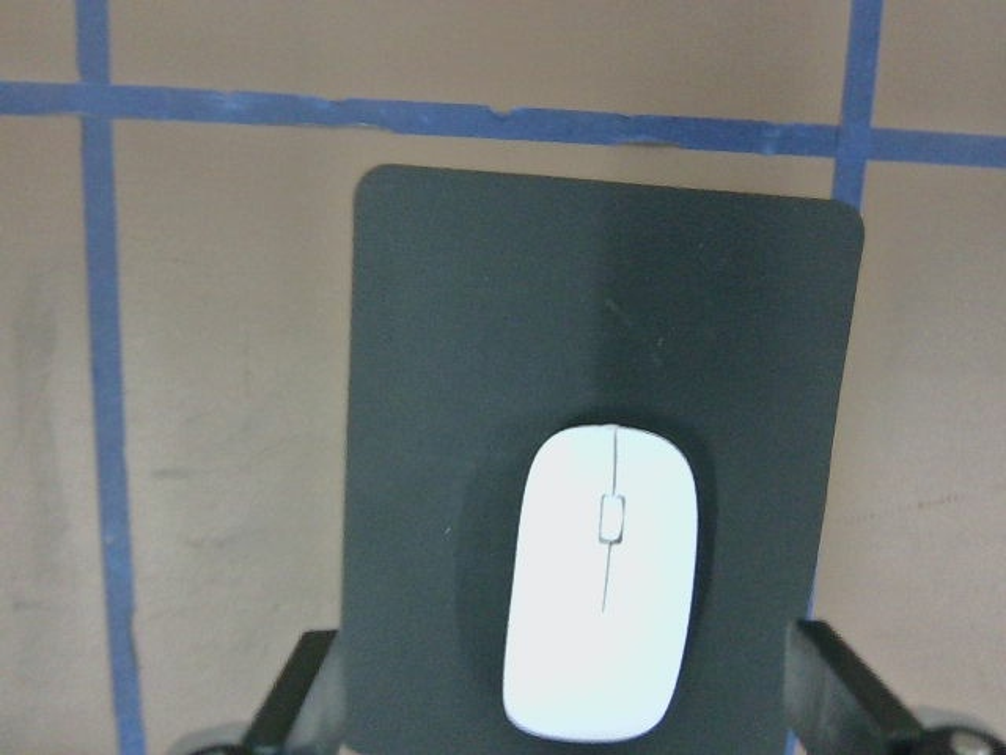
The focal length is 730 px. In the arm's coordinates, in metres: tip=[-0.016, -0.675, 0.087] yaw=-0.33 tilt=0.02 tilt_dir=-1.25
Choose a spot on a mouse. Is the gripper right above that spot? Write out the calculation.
Mouse: at (599, 614)
Spot straight below the gripper: (543, 544)
Offset right in the image ≈ 0.018 m
Offset up in the image ≈ -0.024 m
Image right, in the arm's axes = (cos(yaw), sin(yaw)) = (cos(-0.33), sin(-0.33)) = (0.946, -0.324)
Image up, in the arm's axes = (-sin(yaw), cos(yaw)) = (0.324, 0.946)
Move = offset right * image right + offset up * image up = 0.018 * (0.946, -0.324) + (-0.024) * (0.324, 0.946) = (0.009, -0.029) m
New position = tip + move = (-0.016, -0.675) + (0.009, -0.029) = (-0.007, -0.704) m
Length of the move = sqrt(0.009^2 + (-0.029)^2) = 0.030 m
Lined up (within 0.02 m)? 0.030 >= 0.02, so no
